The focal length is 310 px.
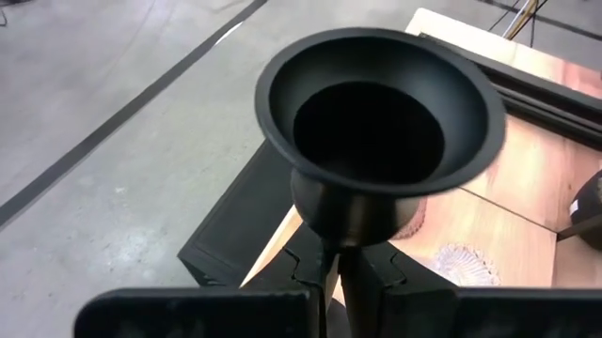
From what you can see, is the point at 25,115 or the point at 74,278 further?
the point at 25,115

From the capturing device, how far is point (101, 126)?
144.8cm

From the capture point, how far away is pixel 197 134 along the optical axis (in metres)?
1.452

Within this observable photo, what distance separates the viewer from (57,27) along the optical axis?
71.11 inches

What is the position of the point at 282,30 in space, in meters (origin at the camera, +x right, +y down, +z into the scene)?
(-0.133, -0.897, 1.920)

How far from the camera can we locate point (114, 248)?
115.3 cm

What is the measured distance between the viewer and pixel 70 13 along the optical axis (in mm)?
1882

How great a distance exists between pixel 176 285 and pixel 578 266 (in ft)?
3.638

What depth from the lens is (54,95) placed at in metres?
1.534

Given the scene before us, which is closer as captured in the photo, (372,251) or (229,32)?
(372,251)

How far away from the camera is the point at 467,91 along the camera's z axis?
0.069 metres

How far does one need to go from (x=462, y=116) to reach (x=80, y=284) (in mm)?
1381

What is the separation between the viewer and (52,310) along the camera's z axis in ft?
3.412

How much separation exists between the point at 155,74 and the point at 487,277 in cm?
179.1

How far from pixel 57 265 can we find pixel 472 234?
4.529 ft

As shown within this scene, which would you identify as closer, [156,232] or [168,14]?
[156,232]

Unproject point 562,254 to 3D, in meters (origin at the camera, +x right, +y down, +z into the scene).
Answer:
(0.290, 0.093, 0.338)
